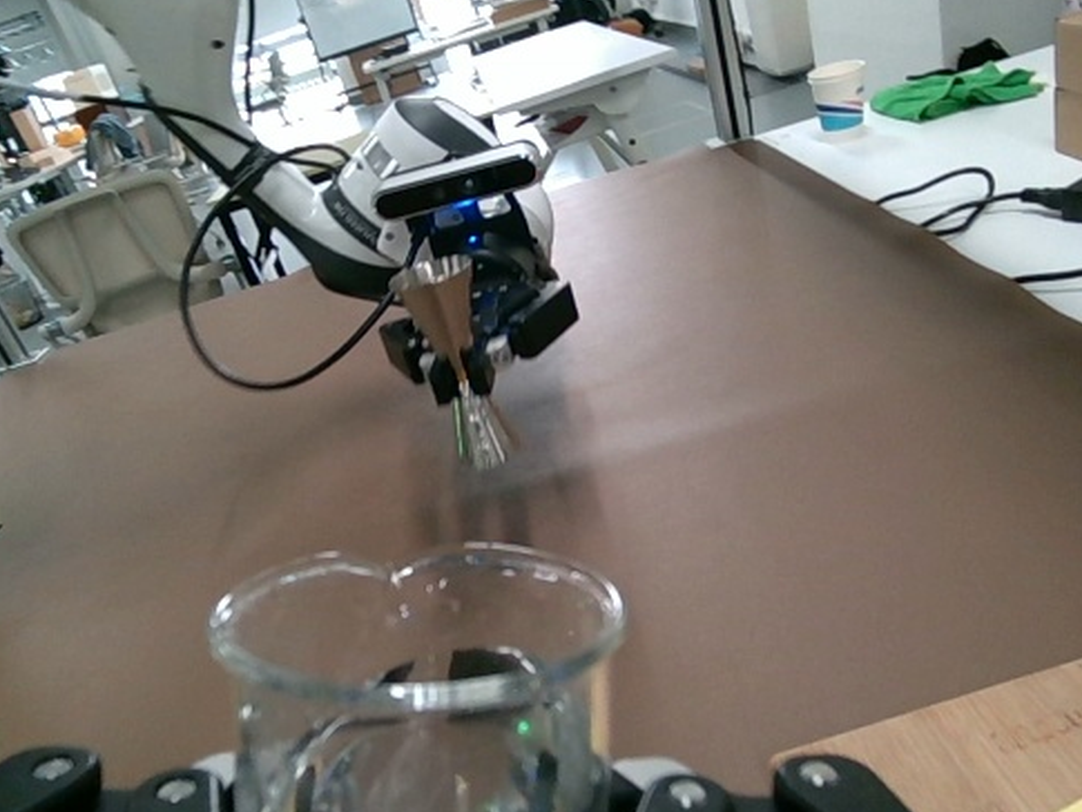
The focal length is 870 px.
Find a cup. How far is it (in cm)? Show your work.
Position in the image: (835, 83)
Endpoints: (836, 63), (836, 132)
Apparent size = 132 − 63 = 69 px
Actual size ≈ 8.8 cm
Distance from the camera = focal length × actual size / apparent size = 870 × 8.8 / 69 = 111.0 cm
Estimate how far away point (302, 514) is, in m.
0.688
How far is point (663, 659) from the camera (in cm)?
45.0
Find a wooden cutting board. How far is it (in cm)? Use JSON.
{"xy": [993, 759], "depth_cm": 33.1}
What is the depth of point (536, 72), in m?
2.692
